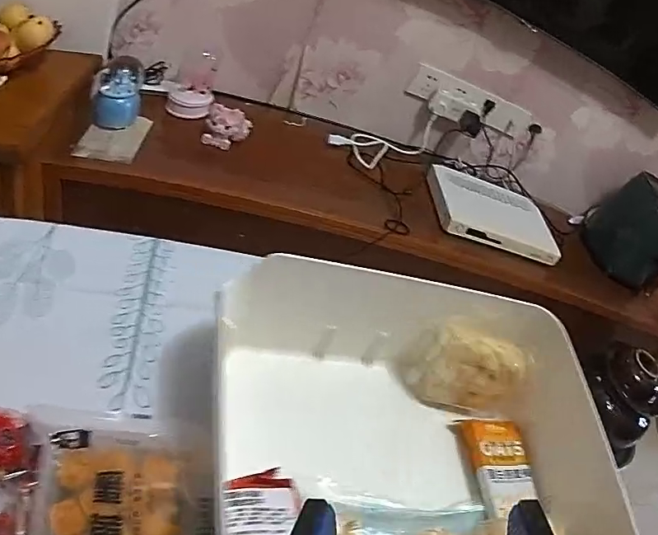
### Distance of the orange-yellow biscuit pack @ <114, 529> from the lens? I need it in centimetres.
20.6

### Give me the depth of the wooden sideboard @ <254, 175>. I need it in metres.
1.011

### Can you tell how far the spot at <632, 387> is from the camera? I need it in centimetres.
110.6

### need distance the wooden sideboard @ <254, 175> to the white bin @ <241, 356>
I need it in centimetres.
72.3

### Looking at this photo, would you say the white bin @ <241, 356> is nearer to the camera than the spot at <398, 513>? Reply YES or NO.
NO.

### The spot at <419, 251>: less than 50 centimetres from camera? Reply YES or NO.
NO.

